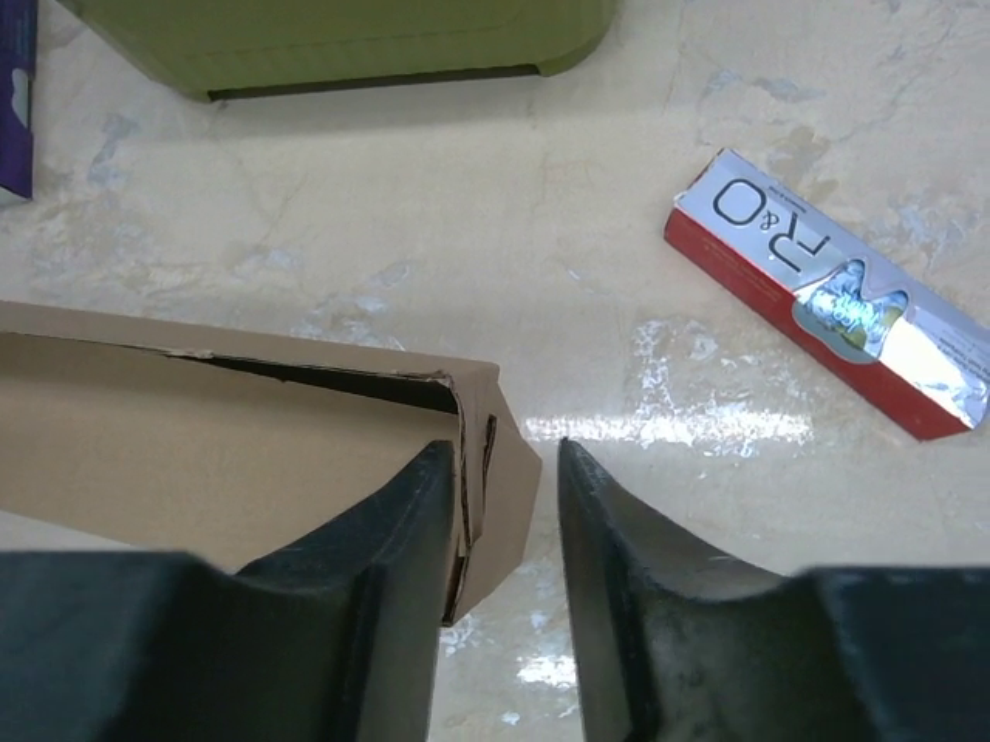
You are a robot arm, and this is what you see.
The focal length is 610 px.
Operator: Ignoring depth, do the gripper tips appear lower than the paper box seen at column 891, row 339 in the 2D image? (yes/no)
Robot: Yes.
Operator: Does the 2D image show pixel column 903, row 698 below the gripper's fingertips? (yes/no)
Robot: Yes.
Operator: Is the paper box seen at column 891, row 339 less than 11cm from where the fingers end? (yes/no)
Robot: No.
